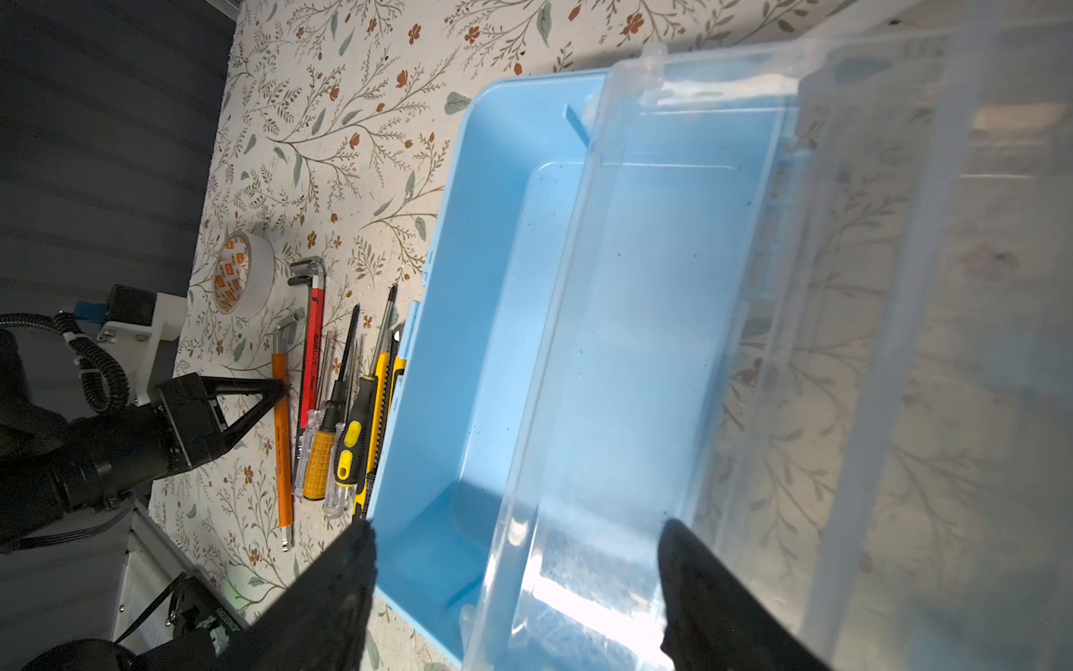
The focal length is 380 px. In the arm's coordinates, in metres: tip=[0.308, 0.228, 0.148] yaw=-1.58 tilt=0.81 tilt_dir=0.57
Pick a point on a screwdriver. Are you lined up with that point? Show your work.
Screwdriver: at (318, 467)
Spot straight below the gripper: (637, 463)
Error right in the picture ≈ -0.268 m
Error up in the picture ≈ -0.017 m
Picture right, in the arm's axes = (cos(yaw), sin(yaw)) = (cos(-1.58), sin(-1.58)) = (-0.009, -1.000)
Picture up, in the arm's axes = (-sin(yaw), cos(yaw)) = (1.000, -0.009)
Move = error right × picture right + error up × picture up = -0.268 × (-0.009, -1.000) + (-0.017) × (1.000, -0.009) = (-0.015, 0.268) m
New position = tip + move = (0.308, 0.228) + (-0.015, 0.268) = (0.293, 0.496) m
Length of the move = √((-0.015)² + 0.268²) = 0.268 m
Lined up (within 0.02 m)? 0.268 ≥ 0.02, so no
